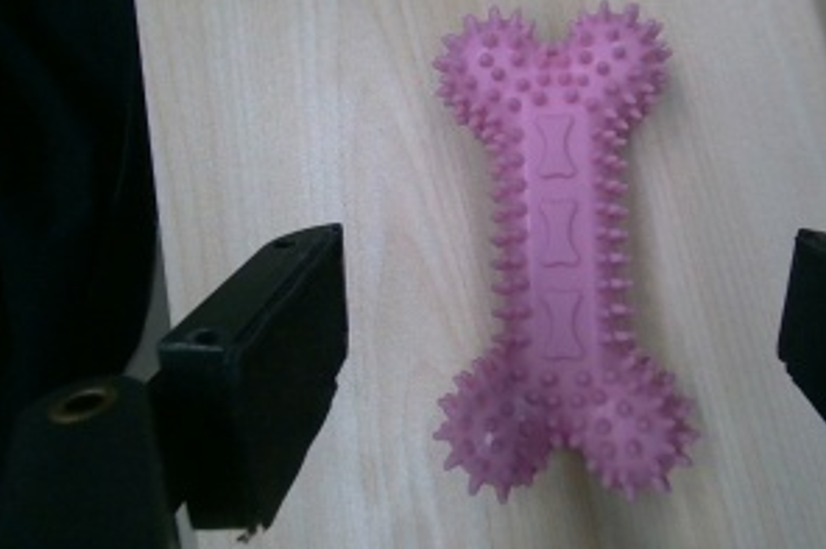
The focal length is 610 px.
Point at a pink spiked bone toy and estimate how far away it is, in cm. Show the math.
Pixel: (565, 388)
Endpoints: (547, 46), (566, 444)
Size in pixels = √((566 - 547)² + (444 - 46)²) = 398 px
Real size ≈ 9.4 cm
Depth = focal length × real size / size in pixels = 610 × 9.4 / 398 = 14.4 cm
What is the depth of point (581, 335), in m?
0.135
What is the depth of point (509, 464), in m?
0.132
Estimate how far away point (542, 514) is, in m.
0.155
